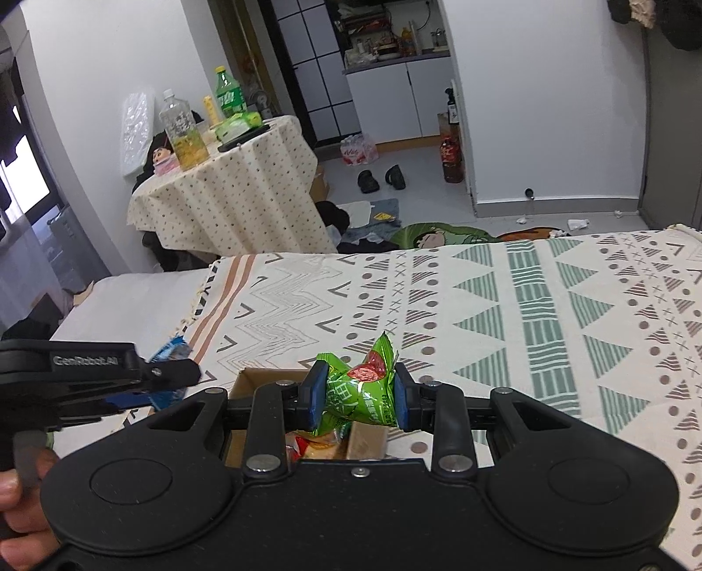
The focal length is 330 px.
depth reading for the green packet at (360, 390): 12.4 centimeters
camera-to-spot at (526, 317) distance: 42.6 centimeters
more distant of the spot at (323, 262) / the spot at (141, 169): The spot at (141, 169)
